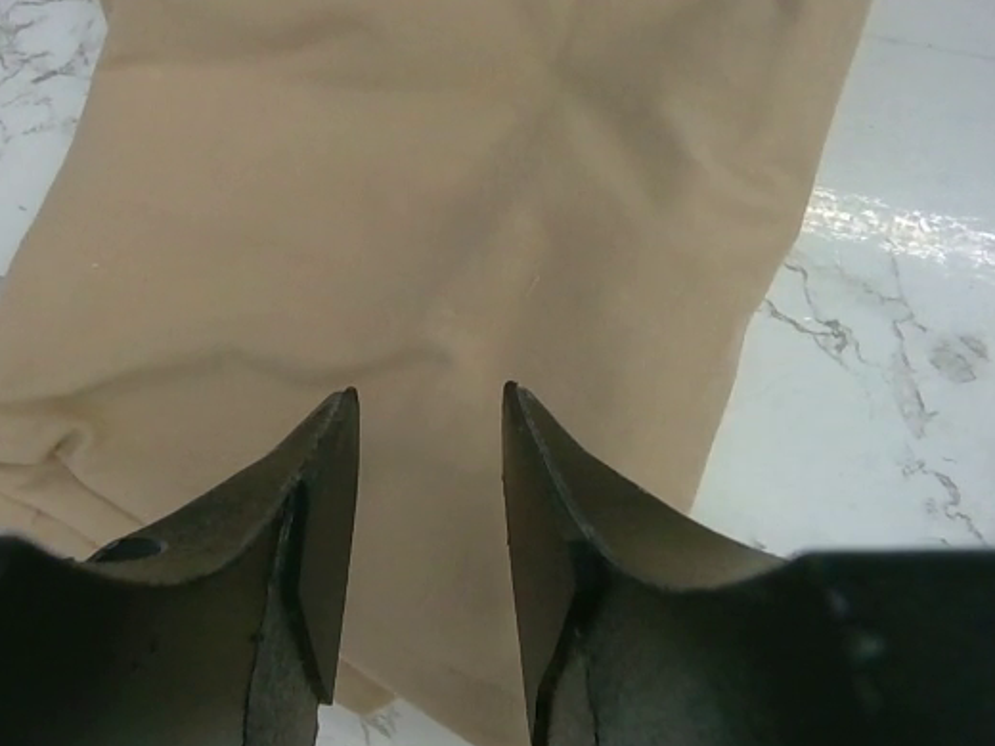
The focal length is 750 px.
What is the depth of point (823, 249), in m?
0.204
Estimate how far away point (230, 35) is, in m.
0.229
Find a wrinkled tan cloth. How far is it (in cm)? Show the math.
Location: (448, 125)
Opposite edges: (92, 88), (746, 328)
Size in pixels = √((746 - 92)² + (328 - 88)²) = 697 px
Real size ≈ 21.2 cm
Depth = focal length × real size / size in pixels = 750 × 21.2 / 697 = 22.8 cm
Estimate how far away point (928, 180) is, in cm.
19.8
